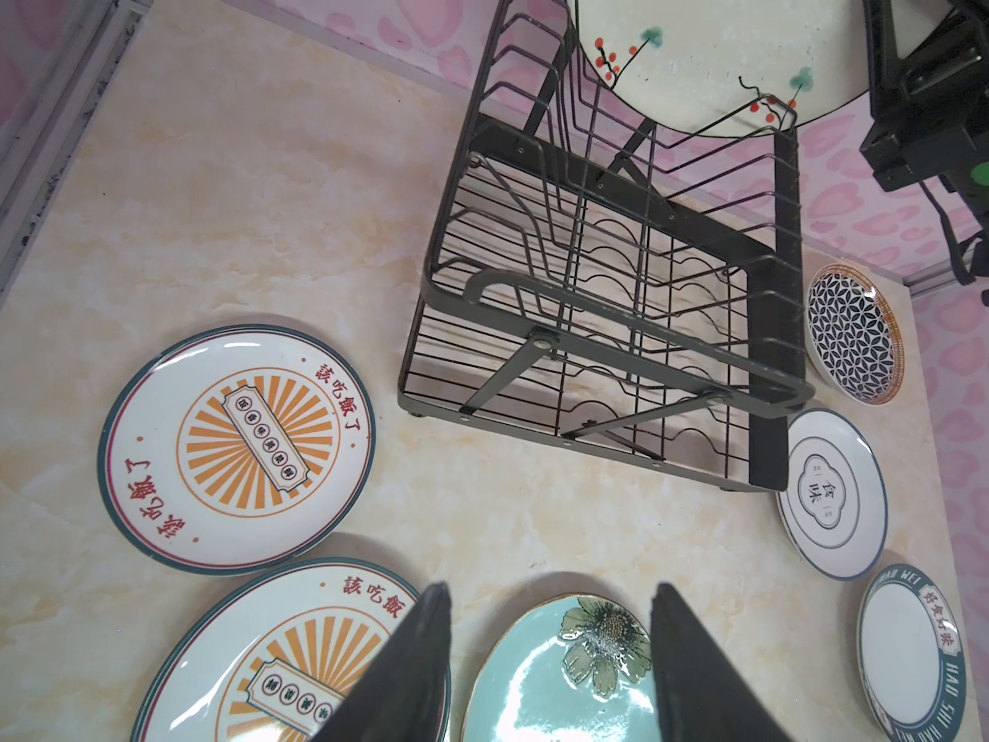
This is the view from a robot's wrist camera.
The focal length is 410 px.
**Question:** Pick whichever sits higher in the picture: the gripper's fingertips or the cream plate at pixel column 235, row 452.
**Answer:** The cream plate at pixel column 235, row 452

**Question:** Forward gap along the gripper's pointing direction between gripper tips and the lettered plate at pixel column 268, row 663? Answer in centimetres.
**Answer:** 12.1 centimetres

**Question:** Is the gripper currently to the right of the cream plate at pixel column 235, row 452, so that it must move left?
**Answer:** Yes

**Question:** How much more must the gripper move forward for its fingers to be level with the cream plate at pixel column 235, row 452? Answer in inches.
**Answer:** 8.0 inches

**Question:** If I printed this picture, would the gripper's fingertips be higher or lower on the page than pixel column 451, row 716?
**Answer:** Higher

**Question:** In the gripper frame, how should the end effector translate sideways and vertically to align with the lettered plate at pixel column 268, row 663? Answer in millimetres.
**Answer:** Left: 209 millimetres and down: 235 millimetres

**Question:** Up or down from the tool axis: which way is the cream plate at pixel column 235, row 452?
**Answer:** Down

